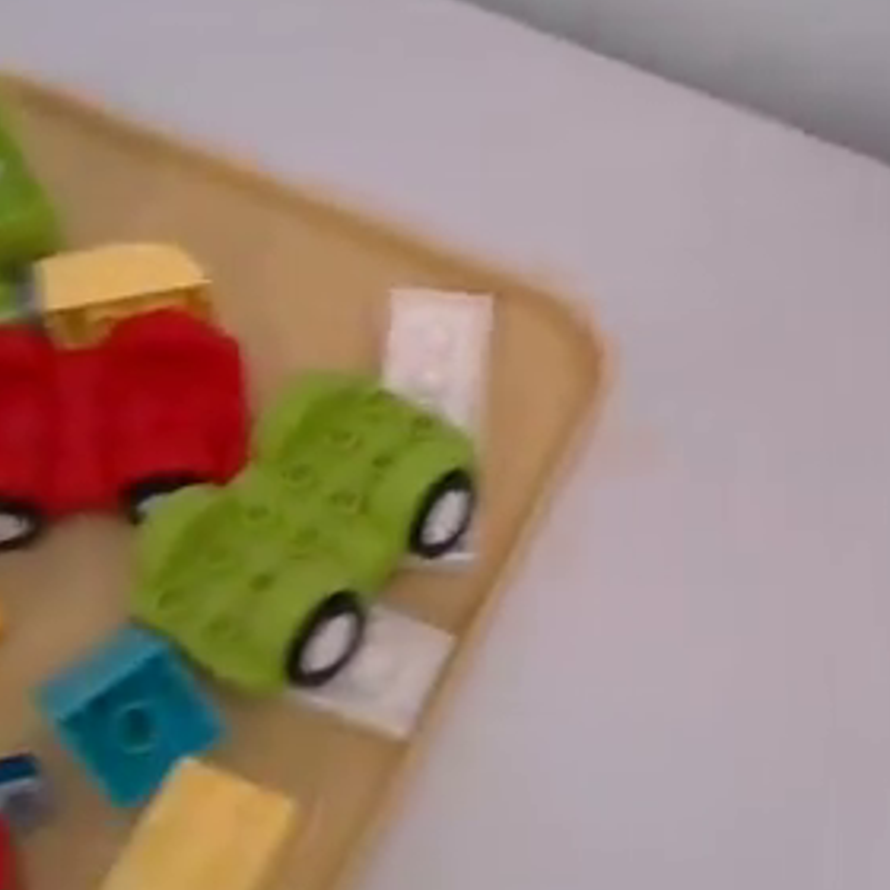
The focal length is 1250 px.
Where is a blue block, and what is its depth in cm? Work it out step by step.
Location: (125, 707)
Endpoints: (78, 754), (185, 670)
Apparent size = √((185 − 78)² + (754 − 670)²) = 136 px
Real size ≈ 3.2 cm
Distance = focal length × real size ÷ apparent size = 1250 × 3.2 ÷ 136 = 29.4 cm
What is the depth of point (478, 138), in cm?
45.7
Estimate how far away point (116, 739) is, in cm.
30.9
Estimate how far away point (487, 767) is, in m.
0.341
